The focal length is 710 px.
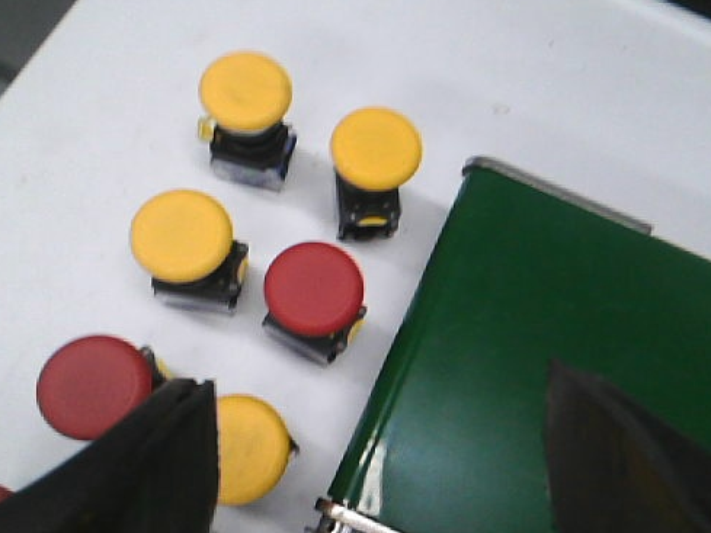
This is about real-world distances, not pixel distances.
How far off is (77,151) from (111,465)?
1.012 ft

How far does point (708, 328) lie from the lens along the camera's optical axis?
0.283 metres

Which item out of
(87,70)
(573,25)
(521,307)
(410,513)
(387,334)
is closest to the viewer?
(410,513)

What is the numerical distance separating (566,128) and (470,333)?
162 millimetres

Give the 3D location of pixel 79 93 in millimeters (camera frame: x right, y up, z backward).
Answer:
(-142, 89, -373)

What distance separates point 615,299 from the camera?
284 millimetres

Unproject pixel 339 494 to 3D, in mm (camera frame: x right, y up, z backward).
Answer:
(-6, -82, -257)

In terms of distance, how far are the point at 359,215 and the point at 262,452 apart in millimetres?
117

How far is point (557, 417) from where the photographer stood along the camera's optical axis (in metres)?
0.120

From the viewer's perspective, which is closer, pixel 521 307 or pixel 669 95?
pixel 521 307

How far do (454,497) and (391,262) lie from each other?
0.130 metres

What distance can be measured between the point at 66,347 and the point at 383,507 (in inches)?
4.98

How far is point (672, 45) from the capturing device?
0.404 metres

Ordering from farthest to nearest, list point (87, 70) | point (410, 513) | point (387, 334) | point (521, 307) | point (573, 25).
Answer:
point (573, 25) > point (87, 70) > point (387, 334) > point (521, 307) > point (410, 513)

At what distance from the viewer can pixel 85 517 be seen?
76mm

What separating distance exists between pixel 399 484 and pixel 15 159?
9.74 inches

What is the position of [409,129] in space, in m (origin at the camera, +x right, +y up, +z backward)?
(0.022, 0.057, -0.295)

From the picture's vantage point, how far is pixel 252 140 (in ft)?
1.030

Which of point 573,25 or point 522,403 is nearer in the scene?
point 522,403

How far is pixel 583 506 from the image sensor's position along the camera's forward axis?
10.7 cm

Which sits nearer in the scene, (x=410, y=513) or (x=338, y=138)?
(x=410, y=513)

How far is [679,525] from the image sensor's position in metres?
0.079

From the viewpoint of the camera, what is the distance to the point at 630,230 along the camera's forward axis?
29.3cm
